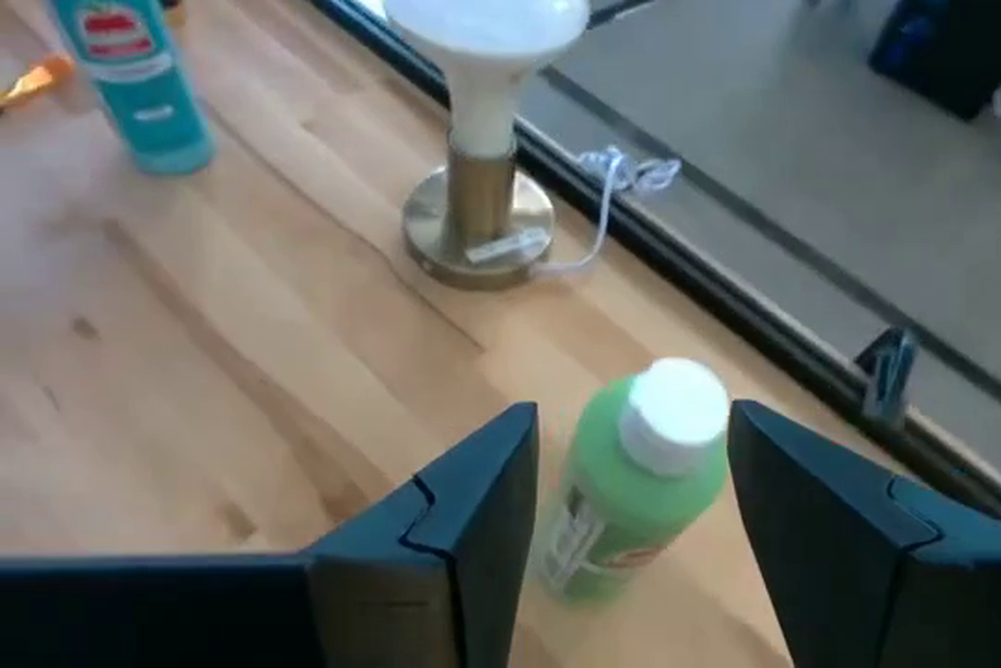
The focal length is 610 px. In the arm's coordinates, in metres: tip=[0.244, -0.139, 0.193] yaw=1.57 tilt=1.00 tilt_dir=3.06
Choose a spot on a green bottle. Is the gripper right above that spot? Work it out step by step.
Green bottle: at (640, 487)
Going straight down, the gripper lands at: (555, 637)
Offset right in the picture: about 0.013 m
Offset up in the picture: about 0.018 m
Picture right, in the arm's axes = (cos(yaw), sin(yaw)) = (cos(1.57), sin(1.57)) = (0.001, 1.000)
Picture up, in the arm's axes = (-sin(yaw), cos(yaw)) = (-1.000, 0.001)
Move = offset right * picture right + offset up * picture up = 0.013 * (0.001, 1.000) + 0.018 * (-1.000, 0.001) = (-0.018, 0.013) m
Goal = tip + move = (0.244, -0.139) + (-0.018, 0.013) = (0.226, -0.126) m
Length of the move = sqrt((-0.018)^2 + 0.013^2) = 0.022 m
Lined up (within 0.02 m)? 0.022 >= 0.02, so no
